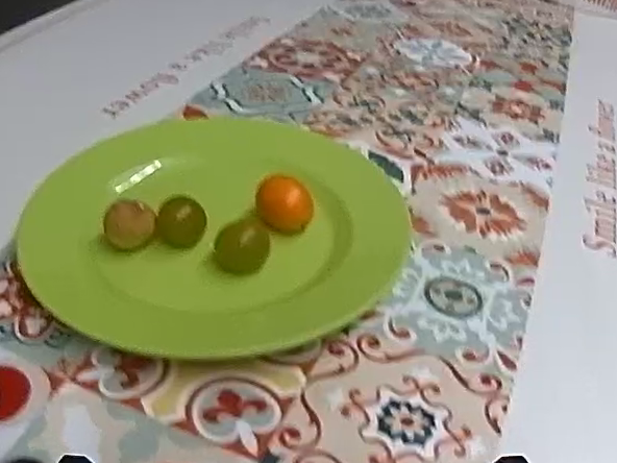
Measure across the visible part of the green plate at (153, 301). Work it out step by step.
Real size: about 21.5 cm
Edge pixels: (17, 239), (410, 239)
Size in the image = 410 - 17 = 393 px
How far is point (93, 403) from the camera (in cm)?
27.6
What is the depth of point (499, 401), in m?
0.29
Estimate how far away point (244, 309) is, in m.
0.32
